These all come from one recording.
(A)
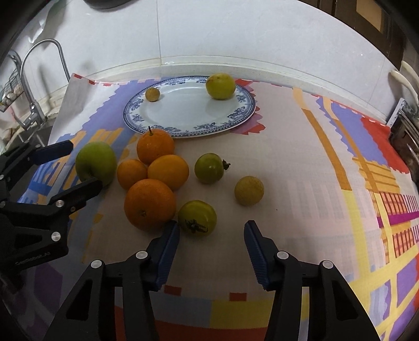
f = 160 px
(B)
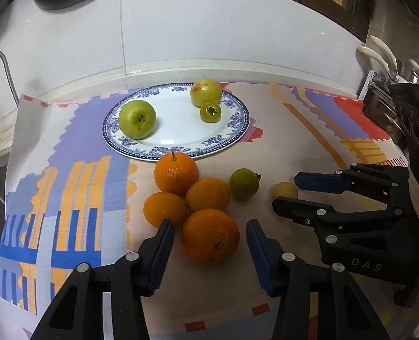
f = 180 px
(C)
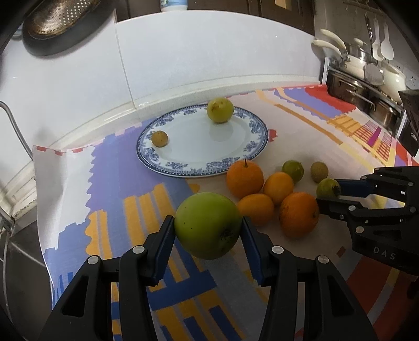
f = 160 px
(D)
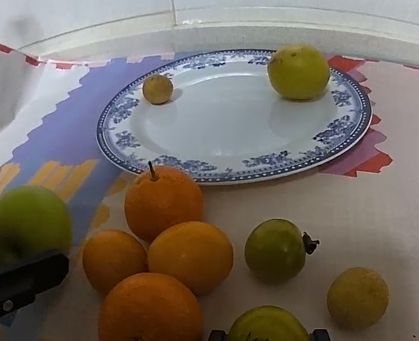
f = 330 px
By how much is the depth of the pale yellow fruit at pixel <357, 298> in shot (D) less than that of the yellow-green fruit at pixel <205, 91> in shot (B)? 13.3 centimetres
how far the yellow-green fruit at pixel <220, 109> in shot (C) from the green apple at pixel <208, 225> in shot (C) 22.2 centimetres
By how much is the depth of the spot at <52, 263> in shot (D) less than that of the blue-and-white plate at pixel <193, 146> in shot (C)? 10.7 centimetres
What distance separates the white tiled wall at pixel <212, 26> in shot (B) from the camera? 26.1 centimetres
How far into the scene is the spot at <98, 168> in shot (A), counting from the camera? 12.5 centimetres
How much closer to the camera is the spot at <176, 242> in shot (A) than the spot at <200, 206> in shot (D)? 6.4 centimetres
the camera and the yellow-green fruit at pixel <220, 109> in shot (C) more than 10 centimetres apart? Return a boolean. True
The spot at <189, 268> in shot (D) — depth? 13.2 centimetres
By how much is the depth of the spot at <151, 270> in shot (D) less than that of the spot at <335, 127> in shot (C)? 13.4 centimetres
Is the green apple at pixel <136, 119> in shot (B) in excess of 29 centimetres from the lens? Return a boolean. False
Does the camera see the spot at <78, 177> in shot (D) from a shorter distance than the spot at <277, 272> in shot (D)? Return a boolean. False
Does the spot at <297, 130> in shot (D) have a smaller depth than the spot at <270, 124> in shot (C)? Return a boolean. True
